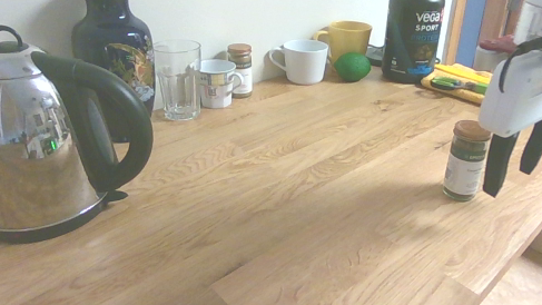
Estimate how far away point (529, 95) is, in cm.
43.7
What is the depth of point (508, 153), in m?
0.487
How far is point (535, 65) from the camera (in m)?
0.424
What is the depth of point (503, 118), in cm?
43.6
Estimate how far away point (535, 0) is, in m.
0.445
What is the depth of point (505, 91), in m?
0.431
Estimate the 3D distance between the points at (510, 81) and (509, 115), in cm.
3.3
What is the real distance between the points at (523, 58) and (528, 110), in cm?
5.8
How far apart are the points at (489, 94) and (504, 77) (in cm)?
2.7
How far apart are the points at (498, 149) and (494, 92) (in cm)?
8.8
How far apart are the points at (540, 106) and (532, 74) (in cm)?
6.4
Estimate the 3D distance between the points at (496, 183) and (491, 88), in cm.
13.6
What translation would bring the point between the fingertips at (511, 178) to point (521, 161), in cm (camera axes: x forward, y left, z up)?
2.7, -2.6, 1.8
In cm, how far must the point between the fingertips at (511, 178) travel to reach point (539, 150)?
5.2
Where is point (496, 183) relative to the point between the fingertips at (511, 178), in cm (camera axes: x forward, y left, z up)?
-3.9, 3.5, 0.0
